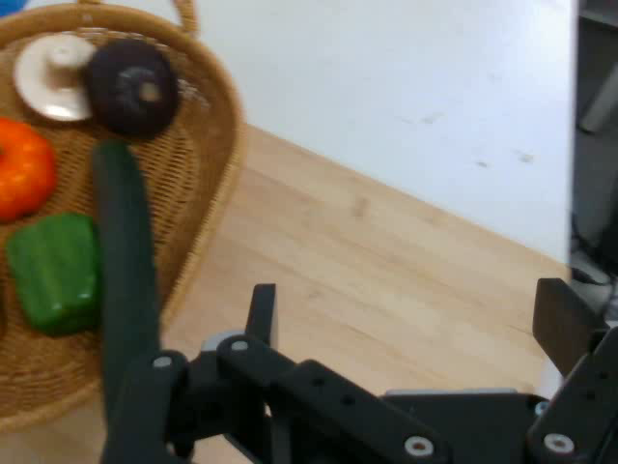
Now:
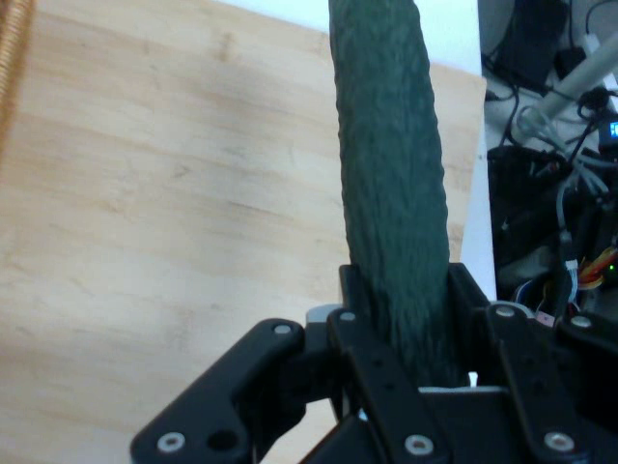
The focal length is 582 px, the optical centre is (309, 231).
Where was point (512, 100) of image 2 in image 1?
[608, 286]
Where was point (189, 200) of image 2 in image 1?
[315, 316]
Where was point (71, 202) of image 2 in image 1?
[232, 301]
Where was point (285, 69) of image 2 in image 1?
[404, 231]
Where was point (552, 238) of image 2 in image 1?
out of view
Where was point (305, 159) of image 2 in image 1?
[409, 302]
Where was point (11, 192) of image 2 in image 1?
[193, 286]
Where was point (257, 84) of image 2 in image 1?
[381, 239]
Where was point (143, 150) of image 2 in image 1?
[289, 272]
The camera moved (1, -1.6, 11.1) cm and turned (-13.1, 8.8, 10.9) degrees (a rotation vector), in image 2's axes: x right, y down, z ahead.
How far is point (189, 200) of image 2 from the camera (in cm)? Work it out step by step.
In image 1: (315, 316)
Lens distortion: small
With the camera's turn undone = (315, 316) rotated by (13.1, -8.8, -10.9) degrees = (229, 189)
Parallax in x = 229 - 189 = 40 px
Pixels from centre = 229 - 309 = -80 px
Depth = (focal length × move right - pixels from centre × move ahead) / parallax = (582 × 1 - (-80) × 11.1) / 40 = (582 - (-888)) / 40 = 1470 / 40 = 36.8 cm
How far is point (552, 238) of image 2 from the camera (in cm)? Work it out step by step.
In image 1: out of view, so can't triangulate
Depth ≈ 70.5 cm
